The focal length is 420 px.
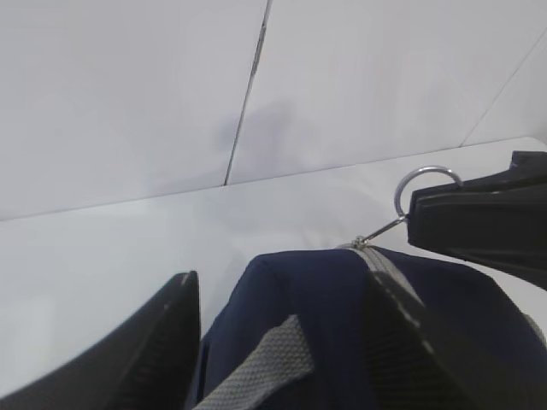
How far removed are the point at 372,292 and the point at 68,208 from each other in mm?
347

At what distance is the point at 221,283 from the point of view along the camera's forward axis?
14.43 inches

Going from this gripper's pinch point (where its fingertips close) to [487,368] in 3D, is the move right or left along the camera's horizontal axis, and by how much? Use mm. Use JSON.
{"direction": "right", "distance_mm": 34}

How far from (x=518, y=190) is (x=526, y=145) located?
1.881 feet

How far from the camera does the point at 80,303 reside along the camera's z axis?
32.5cm

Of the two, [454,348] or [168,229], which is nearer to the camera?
[454,348]

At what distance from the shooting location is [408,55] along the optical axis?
0.413 meters

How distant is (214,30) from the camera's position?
0.984ft

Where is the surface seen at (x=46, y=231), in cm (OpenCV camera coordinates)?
(-19.4, 3.4, 36.2)

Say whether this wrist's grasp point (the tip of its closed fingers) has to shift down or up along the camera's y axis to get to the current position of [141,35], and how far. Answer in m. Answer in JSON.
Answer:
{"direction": "up", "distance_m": 0.134}

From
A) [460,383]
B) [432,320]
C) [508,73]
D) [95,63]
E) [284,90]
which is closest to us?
[460,383]

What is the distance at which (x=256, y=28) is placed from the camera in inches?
12.36

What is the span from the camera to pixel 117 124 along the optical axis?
0.329 m

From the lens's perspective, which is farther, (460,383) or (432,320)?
(432,320)

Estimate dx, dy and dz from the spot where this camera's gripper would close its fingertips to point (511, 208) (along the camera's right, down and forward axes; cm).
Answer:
(9.8, -2.4, 5.8)

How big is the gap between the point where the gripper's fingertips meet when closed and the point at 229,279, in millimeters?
258

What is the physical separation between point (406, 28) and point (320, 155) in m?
0.164

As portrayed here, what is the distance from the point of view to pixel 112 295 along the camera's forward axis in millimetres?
335

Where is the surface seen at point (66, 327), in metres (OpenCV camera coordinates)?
(-0.151, 0.100, 0.310)

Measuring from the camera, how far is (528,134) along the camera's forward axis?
0.686m

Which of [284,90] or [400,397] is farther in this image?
[284,90]

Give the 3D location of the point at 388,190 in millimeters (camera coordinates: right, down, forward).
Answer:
(140, -1, 512)

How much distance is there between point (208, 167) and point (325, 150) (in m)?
0.143

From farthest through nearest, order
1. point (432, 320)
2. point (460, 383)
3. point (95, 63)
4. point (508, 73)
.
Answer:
point (508, 73)
point (95, 63)
point (432, 320)
point (460, 383)

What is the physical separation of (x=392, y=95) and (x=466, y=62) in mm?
91

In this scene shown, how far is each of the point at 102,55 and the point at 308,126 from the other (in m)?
0.216

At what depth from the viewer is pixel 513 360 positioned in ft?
0.506
